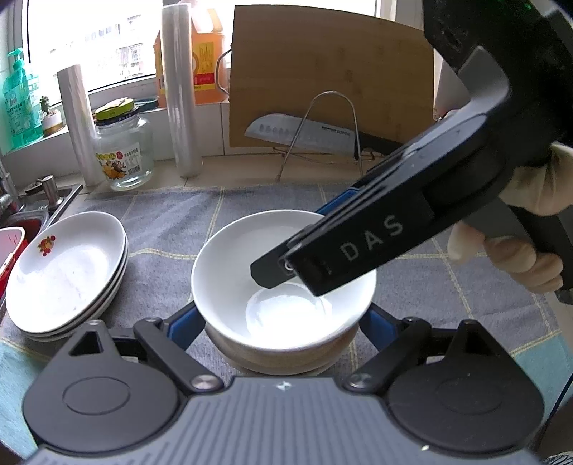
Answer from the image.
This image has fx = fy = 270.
I'm wondering how far the yellow lid at <115, 108> is from the wide steel knife at <304, 134>. I need it in centimeters. Tell me briefly.
Answer: I'd say 30.7 centimeters.
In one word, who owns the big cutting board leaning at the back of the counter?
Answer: Unknown
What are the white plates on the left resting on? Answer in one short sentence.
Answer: The white plates are resting on a grey cloth.
How far do you reckon the grey checked cloth mat at <172, 229> is from the wooden cutting board at <332, 68>? I need it in centimeters. Tell me briefly.
Answer: The distance is about 33.7 centimeters.
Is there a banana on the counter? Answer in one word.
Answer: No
